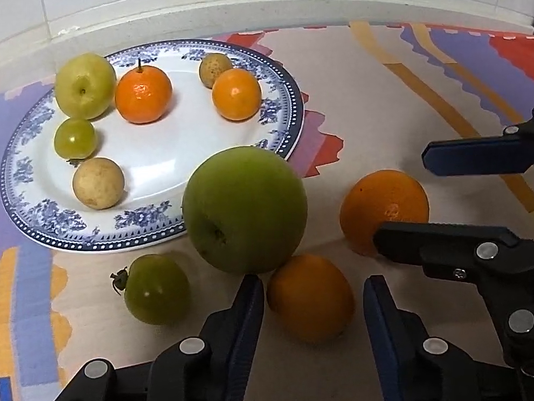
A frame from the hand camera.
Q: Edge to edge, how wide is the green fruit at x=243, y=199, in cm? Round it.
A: 5 centimeters
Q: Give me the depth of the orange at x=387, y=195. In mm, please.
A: 137 millimeters
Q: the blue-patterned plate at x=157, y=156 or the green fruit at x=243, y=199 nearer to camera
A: the green fruit
